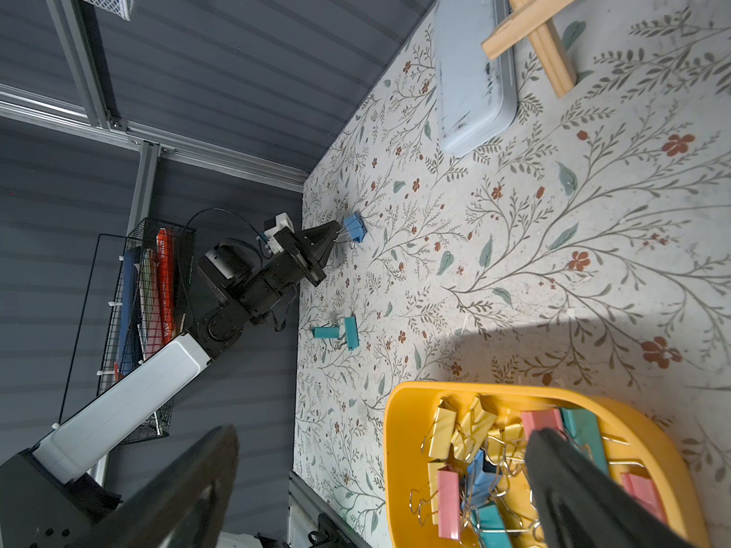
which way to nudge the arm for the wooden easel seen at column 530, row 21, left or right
Right
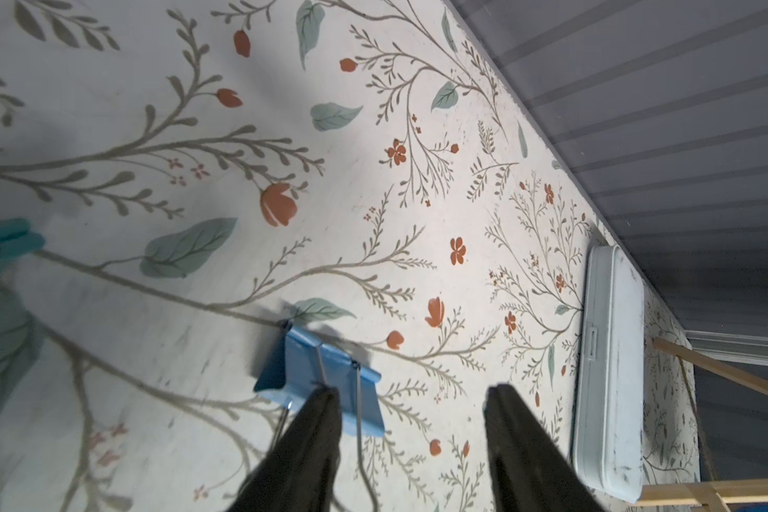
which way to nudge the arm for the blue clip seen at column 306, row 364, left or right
Left
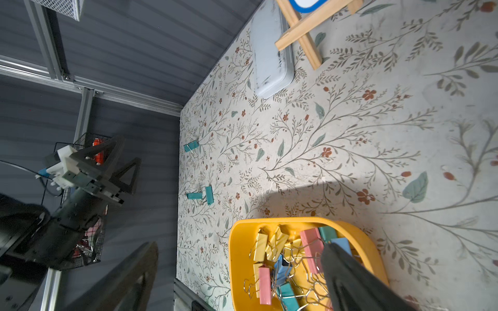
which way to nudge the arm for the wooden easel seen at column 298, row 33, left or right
Right
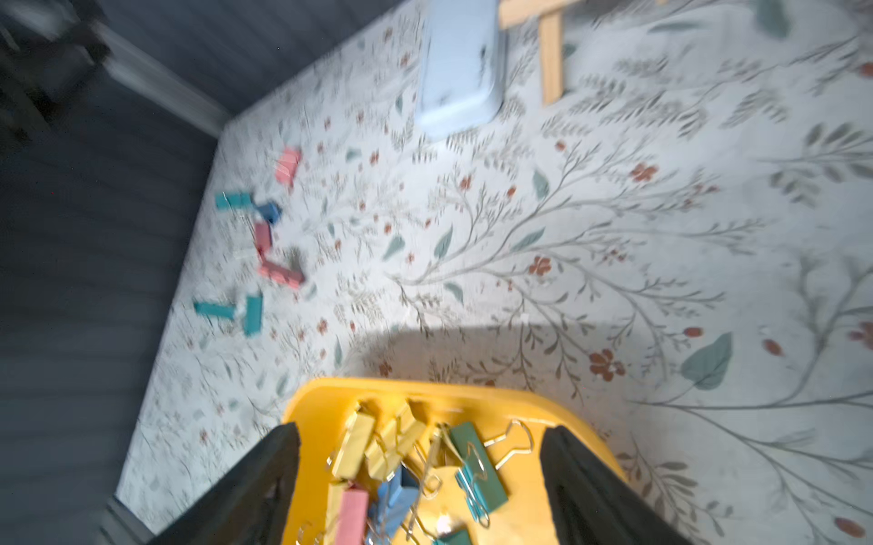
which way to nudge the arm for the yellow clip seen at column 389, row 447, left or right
Left
